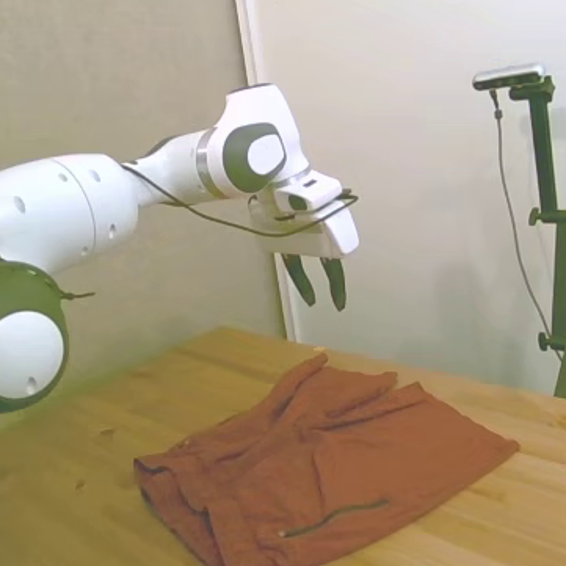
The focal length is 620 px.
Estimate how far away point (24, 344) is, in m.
0.477
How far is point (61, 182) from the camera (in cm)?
57.1
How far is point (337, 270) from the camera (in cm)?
92.3
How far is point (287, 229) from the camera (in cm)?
92.7
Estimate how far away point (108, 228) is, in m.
0.608
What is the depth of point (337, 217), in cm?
84.5
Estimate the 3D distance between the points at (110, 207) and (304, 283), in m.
0.425
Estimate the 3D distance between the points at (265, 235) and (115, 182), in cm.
38.7
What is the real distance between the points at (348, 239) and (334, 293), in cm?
11.3
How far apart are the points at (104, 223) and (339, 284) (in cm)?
41.7
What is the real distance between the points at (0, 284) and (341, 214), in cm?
46.5
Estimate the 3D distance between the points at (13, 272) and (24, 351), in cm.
7.6
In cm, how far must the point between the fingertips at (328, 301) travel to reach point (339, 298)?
3.8
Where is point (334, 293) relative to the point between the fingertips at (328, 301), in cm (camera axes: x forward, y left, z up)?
-4.2, -0.8, 1.5
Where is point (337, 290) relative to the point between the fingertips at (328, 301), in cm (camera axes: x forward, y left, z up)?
-4.1, -1.3, 1.9
